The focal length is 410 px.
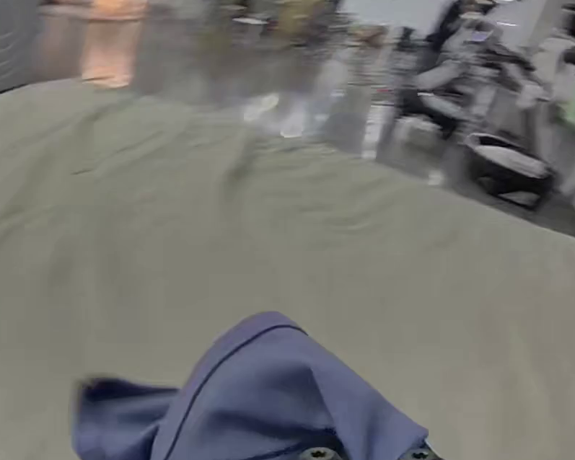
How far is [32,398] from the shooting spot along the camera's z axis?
28.0 centimetres

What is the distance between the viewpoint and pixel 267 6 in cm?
551.7

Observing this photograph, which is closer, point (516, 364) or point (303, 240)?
point (516, 364)

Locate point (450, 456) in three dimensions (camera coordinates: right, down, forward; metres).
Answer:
(0.142, 0.209, 0.317)

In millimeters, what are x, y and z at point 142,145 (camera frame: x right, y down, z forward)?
(-268, -154, 723)

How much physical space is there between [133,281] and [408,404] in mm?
311

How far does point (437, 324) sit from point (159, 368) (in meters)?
0.336

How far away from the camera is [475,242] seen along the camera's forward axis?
736 millimetres

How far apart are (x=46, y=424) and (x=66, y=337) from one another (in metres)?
0.090

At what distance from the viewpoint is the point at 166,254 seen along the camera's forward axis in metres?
0.479

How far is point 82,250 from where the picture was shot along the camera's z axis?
17.52 inches

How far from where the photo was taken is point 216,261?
0.489m

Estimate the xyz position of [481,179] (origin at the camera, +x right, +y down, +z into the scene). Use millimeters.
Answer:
(1360, -378, 2671)

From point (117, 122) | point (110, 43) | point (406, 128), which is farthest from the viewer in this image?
point (110, 43)

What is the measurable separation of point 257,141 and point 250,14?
18.145ft

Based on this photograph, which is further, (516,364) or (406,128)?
(406,128)

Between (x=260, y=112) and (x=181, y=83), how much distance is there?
777mm

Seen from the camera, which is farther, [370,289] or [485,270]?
[485,270]

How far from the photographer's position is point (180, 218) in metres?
0.548

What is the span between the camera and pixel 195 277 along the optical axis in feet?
1.495

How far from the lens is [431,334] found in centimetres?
46.9

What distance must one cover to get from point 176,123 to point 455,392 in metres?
0.753

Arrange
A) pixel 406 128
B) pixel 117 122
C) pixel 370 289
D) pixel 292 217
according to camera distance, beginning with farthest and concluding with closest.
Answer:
pixel 406 128 > pixel 117 122 > pixel 292 217 > pixel 370 289
